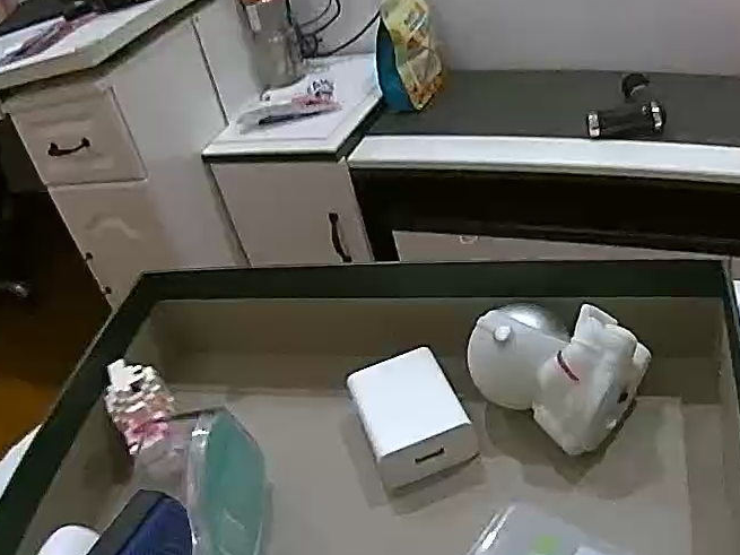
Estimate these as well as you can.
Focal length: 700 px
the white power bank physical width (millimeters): 39
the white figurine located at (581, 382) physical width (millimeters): 68
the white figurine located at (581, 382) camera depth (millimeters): 251
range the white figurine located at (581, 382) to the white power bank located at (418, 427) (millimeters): 66
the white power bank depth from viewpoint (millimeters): 267
